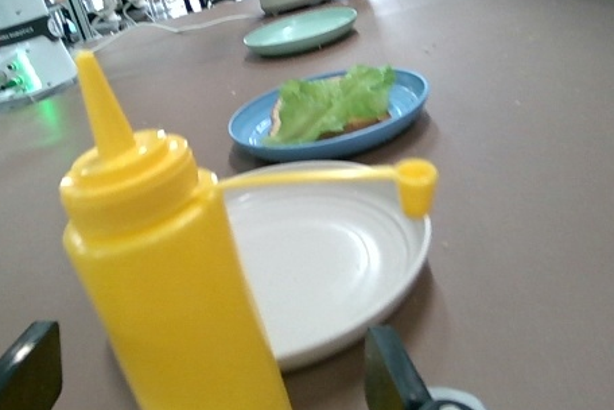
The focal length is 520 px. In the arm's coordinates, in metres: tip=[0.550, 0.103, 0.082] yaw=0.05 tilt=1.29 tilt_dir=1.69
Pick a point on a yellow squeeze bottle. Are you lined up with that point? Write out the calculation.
Yellow squeeze bottle: pixel (148, 242)
Where the gripper would land, going straight down: (218, 336)
Error right in the image: about -0.002 m
Error up in the image: about -0.017 m (as if seen from straight overhead; perspective puts the point's pixel above the landing spot)
Image right, in the arm's axes = (cos(yaw), sin(yaw)) = (cos(0.05), sin(0.05)) = (0.999, 0.050)
Image up, in the arm's axes = (-sin(yaw), cos(yaw)) = (-0.050, 0.999)
Move = error right * image right + error up * image up = -0.002 * (0.999, 0.050) + (-0.017) * (-0.050, 0.999) = (-0.001, -0.017) m
New position = tip + move = (0.550, 0.103) + (-0.001, -0.017) = (0.549, 0.086) m
Length of the move = sqrt((-0.001)^2 + (-0.017)^2) = 0.017 m
Lined up (within 0.02 m)? 0.017 < 0.02, so yes
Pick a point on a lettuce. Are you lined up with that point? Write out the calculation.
Lettuce: pixel (317, 107)
Where the gripper would land, going straight down: (218, 336)
Error right in the image: about 0.063 m
Error up in the image: about 0.324 m
Image right, in the arm's axes = (cos(yaw), sin(yaw)) = (cos(0.05), sin(0.05)) = (0.999, 0.050)
Image up, in the arm's axes = (-sin(yaw), cos(yaw)) = (-0.050, 0.999)
Move = error right * image right + error up * image up = 0.063 * (0.999, 0.050) + 0.324 * (-0.050, 0.999) = (0.047, 0.327) m
New position = tip + move = (0.550, 0.103) + (0.047, 0.327) = (0.597, 0.430) m
Length of the move = sqrt(0.047^2 + 0.327^2) = 0.330 m
Lined up (within 0.02 m)? 0.330 >= 0.02, so no
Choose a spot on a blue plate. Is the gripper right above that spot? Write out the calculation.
Blue plate: pixel (251, 123)
Where the gripper would land, going straight down: (218, 336)
Error right in the image: about -0.004 m
Error up in the image: about 0.381 m
Image right, in the arm's axes = (cos(yaw), sin(yaw)) = (cos(0.05), sin(0.05)) = (0.999, 0.050)
Image up, in the arm's axes = (-sin(yaw), cos(yaw)) = (-0.050, 0.999)
Move = error right * image right + error up * image up = -0.004 * (0.999, 0.050) + 0.381 * (-0.050, 0.999) = (-0.023, 0.380) m
New position = tip + move = (0.550, 0.103) + (-0.023, 0.380) = (0.527, 0.483) m
Length of the move = sqrt((-0.023)^2 + 0.380^2) = 0.381 m
Lined up (within 0.02 m)? 0.381 >= 0.02, so no
